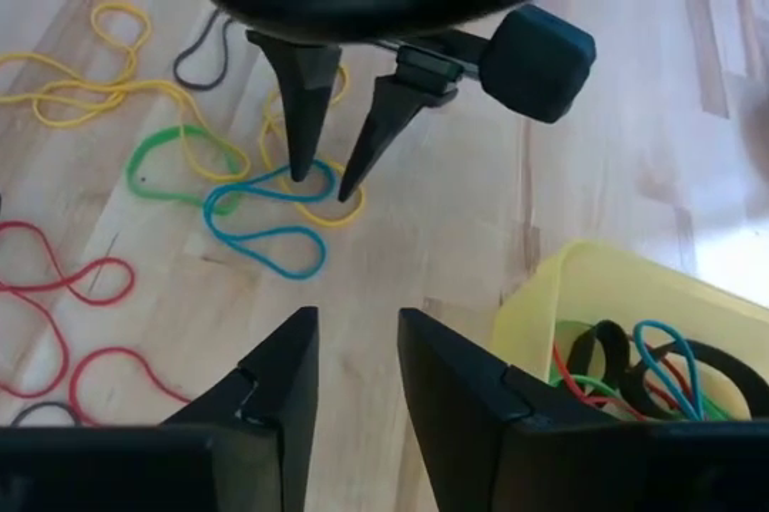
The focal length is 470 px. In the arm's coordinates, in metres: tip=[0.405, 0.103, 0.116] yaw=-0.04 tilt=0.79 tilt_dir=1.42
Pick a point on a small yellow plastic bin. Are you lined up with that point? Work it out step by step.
Small yellow plastic bin: pixel (594, 283)
Spot straight below the gripper: (317, 400)
Gap right in the image ≈ 0.133 m
Gap up in the image ≈ 0.053 m
Image right, in the arm's axes = (cos(yaw), sin(yaw)) = (cos(-0.04), sin(-0.04)) = (0.999, -0.040)
Image up, in the arm's axes = (-sin(yaw), cos(yaw)) = (0.040, 0.999)
Move = gap right × image right + gap up × image up = 0.133 × (0.999, -0.040) + 0.053 × (0.040, 0.999) = (0.135, 0.048) m
Target = tip + move = (0.405, 0.103) + (0.135, 0.048) = (0.540, 0.151) m
Length of the move = √(0.135² + 0.048²) = 0.143 m
Lined up (within 0.02 m)? 0.143 ≥ 0.02, so no
